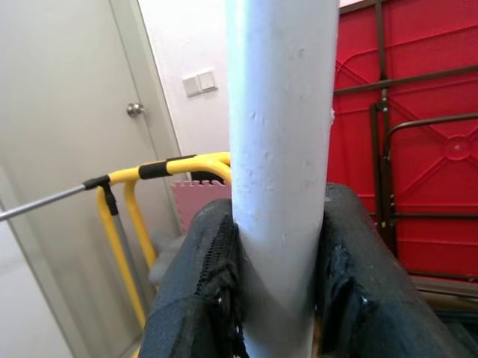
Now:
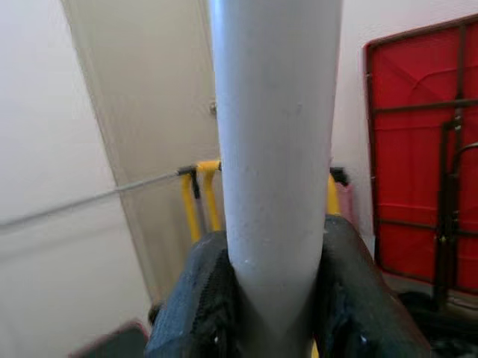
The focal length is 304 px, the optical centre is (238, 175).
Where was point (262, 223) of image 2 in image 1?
moved
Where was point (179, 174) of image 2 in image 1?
[87, 188]
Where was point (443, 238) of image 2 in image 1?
[383, 223]
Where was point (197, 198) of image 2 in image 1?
[114, 214]
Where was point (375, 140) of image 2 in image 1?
hidden
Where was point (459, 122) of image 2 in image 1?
[386, 104]
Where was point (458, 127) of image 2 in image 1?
[385, 108]
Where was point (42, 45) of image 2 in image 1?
out of view
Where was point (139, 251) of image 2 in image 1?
[46, 289]
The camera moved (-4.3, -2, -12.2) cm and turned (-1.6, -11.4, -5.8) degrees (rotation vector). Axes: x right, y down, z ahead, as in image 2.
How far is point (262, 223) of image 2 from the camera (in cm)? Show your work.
In image 1: it moved, so can't triangulate
Depth by eye ≈ 6.2 cm
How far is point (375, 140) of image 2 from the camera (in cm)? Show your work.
In image 1: hidden, so can't triangulate
Depth by eye ≈ 101.0 cm
